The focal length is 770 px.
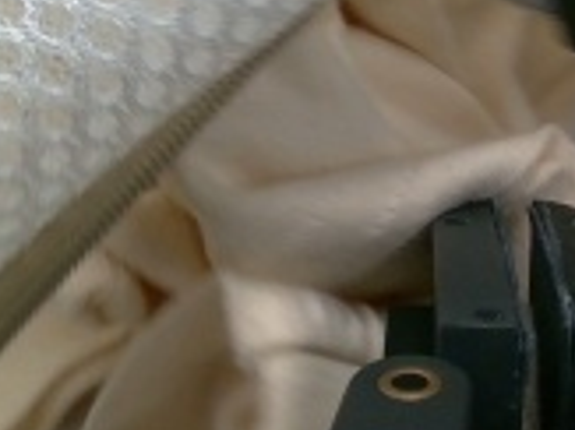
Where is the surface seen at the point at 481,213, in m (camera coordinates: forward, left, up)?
(0.108, -0.028, 0.000)

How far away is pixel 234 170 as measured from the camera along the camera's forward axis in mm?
115

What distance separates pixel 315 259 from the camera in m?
0.113

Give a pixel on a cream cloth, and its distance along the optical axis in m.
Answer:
(273, 343), 0.108 m

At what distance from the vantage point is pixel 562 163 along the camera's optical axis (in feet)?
0.400

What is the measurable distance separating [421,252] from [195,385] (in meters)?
0.038

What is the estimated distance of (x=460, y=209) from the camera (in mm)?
110

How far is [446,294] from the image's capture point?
8.6 centimetres

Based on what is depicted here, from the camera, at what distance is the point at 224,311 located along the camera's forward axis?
11.2cm

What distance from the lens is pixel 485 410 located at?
79mm

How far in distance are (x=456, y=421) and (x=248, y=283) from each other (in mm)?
52

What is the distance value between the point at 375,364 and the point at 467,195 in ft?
0.140

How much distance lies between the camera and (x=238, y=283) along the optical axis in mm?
115

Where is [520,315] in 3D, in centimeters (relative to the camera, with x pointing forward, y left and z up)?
(7.9, -2.5, -1.1)

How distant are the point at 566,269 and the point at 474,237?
0.050 ft
